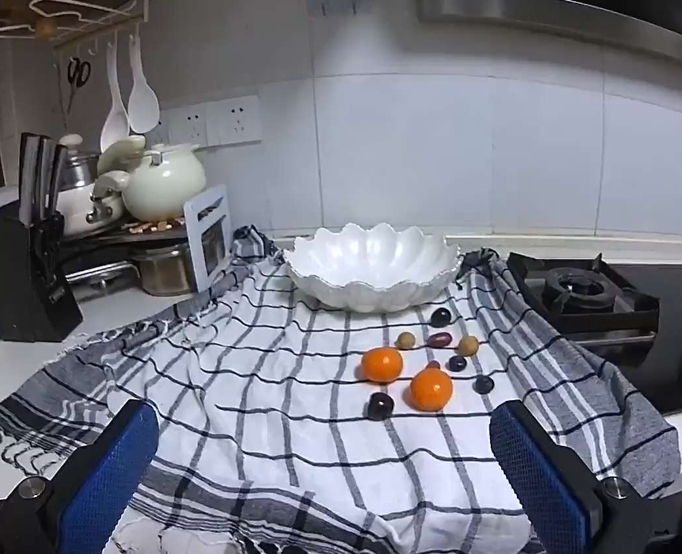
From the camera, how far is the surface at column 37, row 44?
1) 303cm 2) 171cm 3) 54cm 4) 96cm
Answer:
3
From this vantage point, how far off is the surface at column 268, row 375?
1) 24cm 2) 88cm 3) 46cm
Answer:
3
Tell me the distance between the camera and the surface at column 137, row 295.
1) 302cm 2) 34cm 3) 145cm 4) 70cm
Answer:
4
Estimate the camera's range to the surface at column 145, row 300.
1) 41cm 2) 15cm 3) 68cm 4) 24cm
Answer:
3
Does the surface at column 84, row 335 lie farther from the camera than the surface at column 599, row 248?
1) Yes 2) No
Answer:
2
